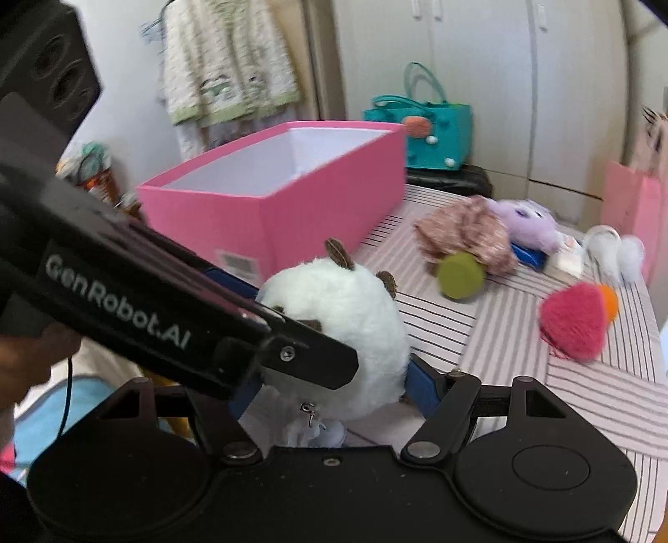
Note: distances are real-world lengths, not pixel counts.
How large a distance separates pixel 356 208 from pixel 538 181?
0.94 m

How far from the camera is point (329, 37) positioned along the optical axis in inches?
38.90

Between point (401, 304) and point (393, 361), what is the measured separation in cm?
14.7

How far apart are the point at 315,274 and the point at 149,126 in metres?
1.75

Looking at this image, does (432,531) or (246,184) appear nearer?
(432,531)

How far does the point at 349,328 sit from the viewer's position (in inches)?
4.59

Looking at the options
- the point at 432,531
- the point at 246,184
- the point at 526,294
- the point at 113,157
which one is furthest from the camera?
the point at 113,157

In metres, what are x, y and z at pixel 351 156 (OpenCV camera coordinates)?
(0.020, -0.125, 0.272)

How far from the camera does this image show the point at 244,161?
41.2cm

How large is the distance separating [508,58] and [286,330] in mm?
1102

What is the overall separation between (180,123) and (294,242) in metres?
1.05

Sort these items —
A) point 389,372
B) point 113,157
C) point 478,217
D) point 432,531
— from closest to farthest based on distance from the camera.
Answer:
point 432,531 < point 389,372 < point 478,217 < point 113,157

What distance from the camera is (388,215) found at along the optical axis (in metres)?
0.39

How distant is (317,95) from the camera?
34.26 inches

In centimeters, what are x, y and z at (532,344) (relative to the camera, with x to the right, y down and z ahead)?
(16.5, 4.4, 21.2)

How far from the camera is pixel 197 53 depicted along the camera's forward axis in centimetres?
81.7

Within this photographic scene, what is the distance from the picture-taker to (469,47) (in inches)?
27.63

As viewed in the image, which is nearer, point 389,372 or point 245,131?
point 389,372

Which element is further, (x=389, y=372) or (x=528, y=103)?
(x=528, y=103)

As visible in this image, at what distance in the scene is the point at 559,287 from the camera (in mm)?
258

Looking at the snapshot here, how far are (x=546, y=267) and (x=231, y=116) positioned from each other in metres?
1.15

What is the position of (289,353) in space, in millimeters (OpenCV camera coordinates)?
(-13, 20, 100)

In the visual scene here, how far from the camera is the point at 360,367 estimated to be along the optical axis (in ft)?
0.39
